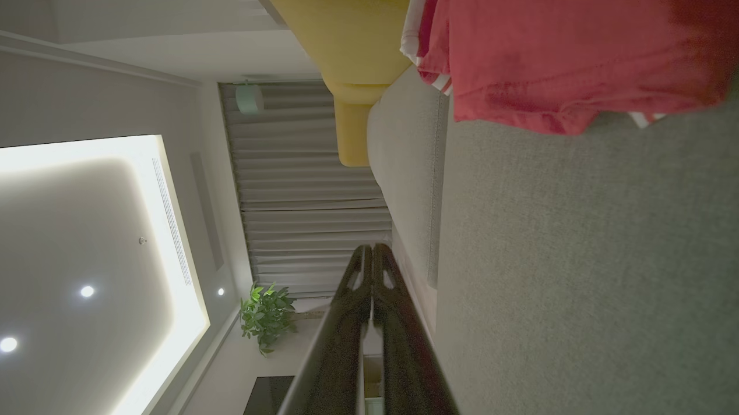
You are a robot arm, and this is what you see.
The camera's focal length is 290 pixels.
The spot at pixel <272, 164> lies at roughly 352 cm from the camera.
Depth-wise, the spot at pixel <91, 49> exceeds the spot at pixel <606, 225> by 161 cm.
Looking through the camera, the spot at pixel <477, 142> is about 26 cm away.
From the viewpoint, the spot at pixel <168, 377> is farther than the spot at pixel <600, 97> by approximately 224 cm.
